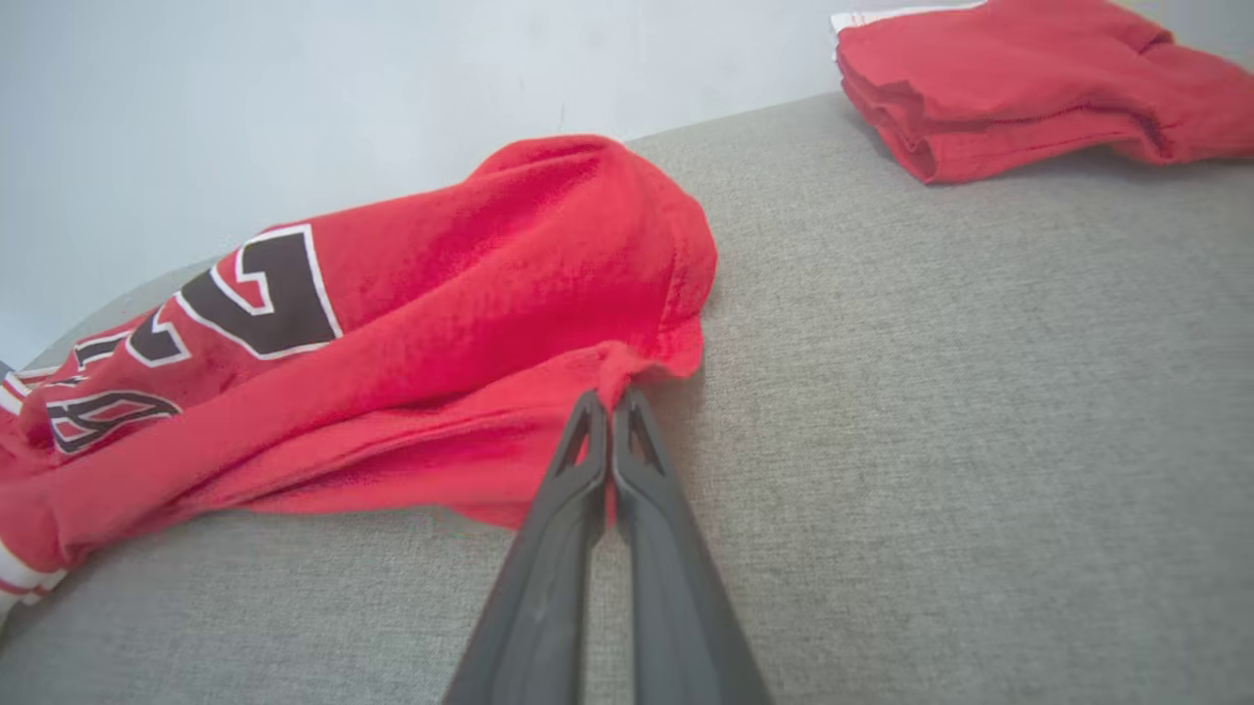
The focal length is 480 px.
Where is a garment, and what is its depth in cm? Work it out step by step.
Location: (355, 375)
Edges: (287, 224), (385, 507)
Size in pixels = √((385 − 287)² + (507 − 224)²) = 299 px
Real size ≈ 10.3 cm
Depth = focal length × real size ÷ size in pixels = 480 × 10.3 ÷ 299 = 16.5 cm
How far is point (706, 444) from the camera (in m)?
0.150
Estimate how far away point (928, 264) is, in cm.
17.7
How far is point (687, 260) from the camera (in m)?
0.176
